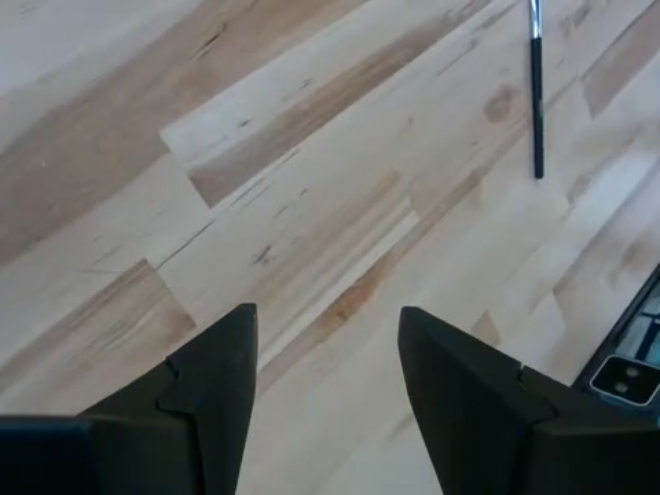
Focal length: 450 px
The TCP must translate sideways to align with the brush near [536, 88], by one hundred eighty millimetres to the right.
For the fingertips to be even with the brush near [536, 88], the arm must advance two hundred sixty-three millimetres.
